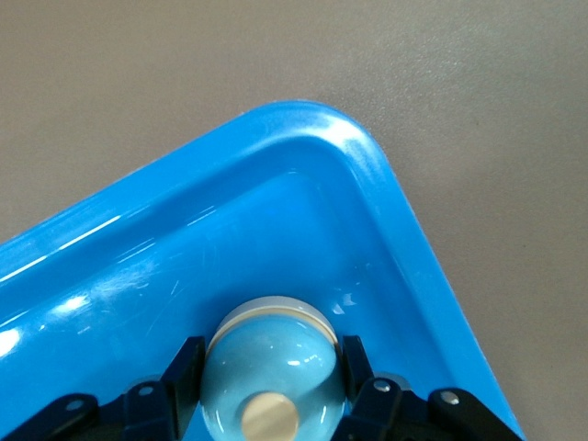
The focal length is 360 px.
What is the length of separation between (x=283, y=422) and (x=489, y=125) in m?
0.151

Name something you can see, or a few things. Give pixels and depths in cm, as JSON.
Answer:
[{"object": "blue bell", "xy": [266, 367], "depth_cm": 12.6}]

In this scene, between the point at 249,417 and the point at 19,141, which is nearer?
the point at 249,417

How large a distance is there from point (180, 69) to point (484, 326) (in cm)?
18.3

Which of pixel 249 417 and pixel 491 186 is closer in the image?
pixel 249 417

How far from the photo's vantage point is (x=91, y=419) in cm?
10.2

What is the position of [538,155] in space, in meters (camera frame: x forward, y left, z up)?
(0.162, -0.112, 0.031)

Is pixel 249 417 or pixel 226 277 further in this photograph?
pixel 226 277

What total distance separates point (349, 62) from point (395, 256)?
0.088 meters

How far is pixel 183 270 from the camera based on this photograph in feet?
0.519

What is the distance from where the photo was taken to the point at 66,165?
0.512 feet

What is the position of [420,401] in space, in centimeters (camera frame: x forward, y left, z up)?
(11.1, -3.9, -5.7)

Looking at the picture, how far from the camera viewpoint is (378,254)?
0.142 metres

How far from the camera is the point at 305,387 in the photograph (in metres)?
0.126

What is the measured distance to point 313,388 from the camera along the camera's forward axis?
0.417 ft

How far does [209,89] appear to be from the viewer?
0.156 metres

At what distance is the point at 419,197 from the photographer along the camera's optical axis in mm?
162

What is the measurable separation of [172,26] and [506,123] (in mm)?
155
